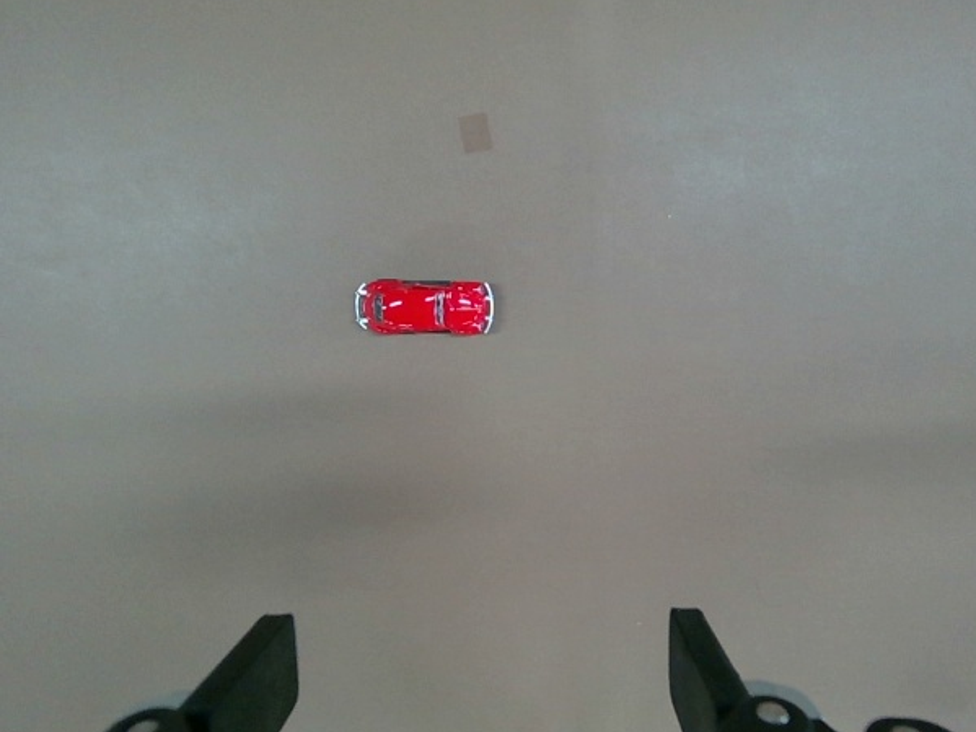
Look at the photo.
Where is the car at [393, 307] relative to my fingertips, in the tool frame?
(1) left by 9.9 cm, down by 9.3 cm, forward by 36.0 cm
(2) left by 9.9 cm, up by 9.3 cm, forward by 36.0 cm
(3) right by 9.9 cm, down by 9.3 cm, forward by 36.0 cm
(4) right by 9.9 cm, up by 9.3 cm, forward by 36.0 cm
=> (2)
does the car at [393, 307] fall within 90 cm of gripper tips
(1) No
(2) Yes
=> (2)
